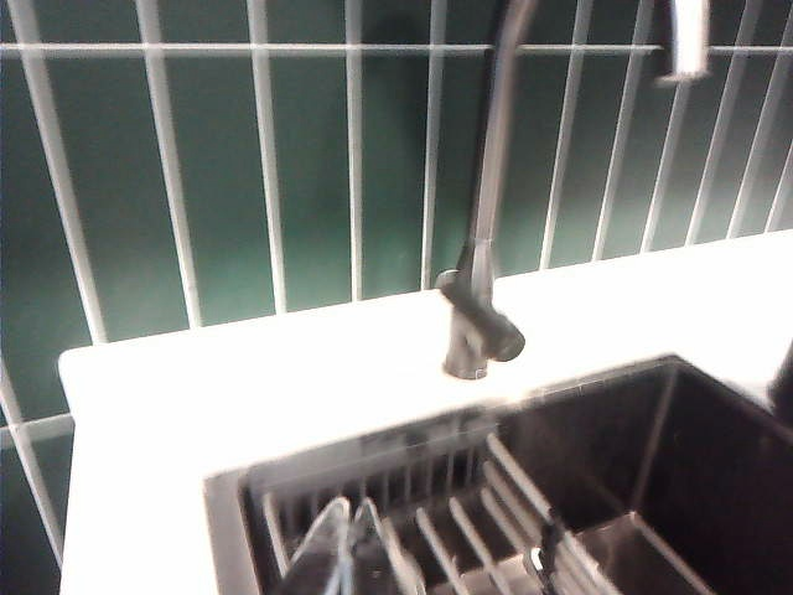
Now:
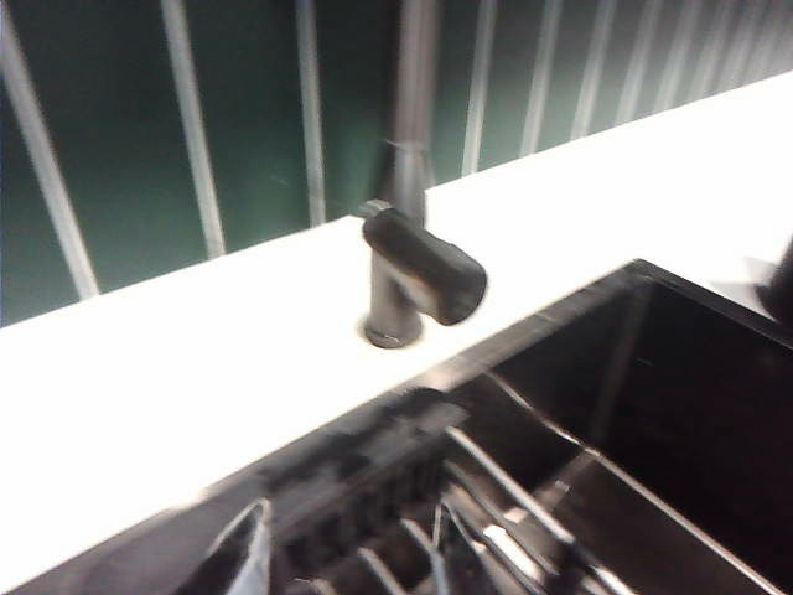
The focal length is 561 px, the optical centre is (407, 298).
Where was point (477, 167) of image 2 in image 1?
[548, 266]
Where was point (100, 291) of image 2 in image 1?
[287, 310]
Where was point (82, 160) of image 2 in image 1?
[294, 233]
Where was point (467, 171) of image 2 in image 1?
[542, 268]
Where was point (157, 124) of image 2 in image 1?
[338, 217]
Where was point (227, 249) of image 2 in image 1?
[364, 297]
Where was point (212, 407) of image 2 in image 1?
[337, 394]
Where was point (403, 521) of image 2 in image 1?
[452, 500]
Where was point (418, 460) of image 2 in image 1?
[462, 451]
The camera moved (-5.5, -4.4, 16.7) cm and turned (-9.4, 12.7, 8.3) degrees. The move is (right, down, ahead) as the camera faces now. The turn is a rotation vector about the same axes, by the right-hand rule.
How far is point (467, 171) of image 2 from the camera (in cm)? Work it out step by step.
Same point in image 1: (542, 268)
Lens distortion: small
With the camera's turn undone = (542, 268) rotated by (9.4, -12.7, -8.3) degrees = (405, 166)
Parallax in x = 405 - 467 = -62 px
Pixels from centre = 405 - 407 = -2 px
Depth = (focal length * move right - pixels from centre * move ahead) / parallax = (561 * (-5.5) - (-2) * 16.7) / (-62) = (-3085.5 - (-33.4)) / (-62) = -3052.1 / (-62) = 49.2 cm
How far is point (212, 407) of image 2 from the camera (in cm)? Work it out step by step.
Same point in image 1: (337, 394)
Lens distortion: small
With the camera's turn undone = (337, 394) rotated by (9.4, -12.7, -8.3) degrees = (216, 322)
Parallax in y = 322 - 407 = -85 px
Pixels from centre = 322 - 298 = 24 px
Depth = (focal length * move down - pixels from centre * move ahead) / parallax = (561 * (-4.4) - 24 * 16.7) / (-85) = (-2468.4 - 400.8) / (-85) = -2869.2 / (-85) = 33.8 cm
